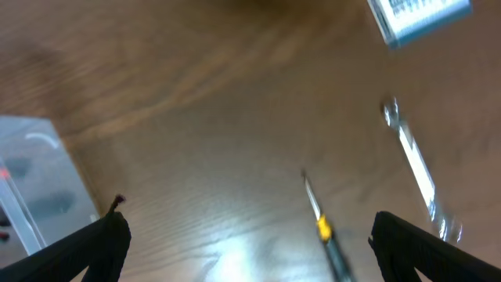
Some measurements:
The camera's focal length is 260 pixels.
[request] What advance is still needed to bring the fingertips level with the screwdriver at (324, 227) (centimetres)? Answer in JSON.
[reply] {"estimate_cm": 14.8}
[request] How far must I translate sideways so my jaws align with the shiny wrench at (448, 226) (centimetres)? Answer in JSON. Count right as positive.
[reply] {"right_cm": 22.3}
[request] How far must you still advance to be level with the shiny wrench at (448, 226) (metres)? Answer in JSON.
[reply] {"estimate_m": 0.146}
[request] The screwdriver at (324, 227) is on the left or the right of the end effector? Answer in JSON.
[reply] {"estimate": "right"}
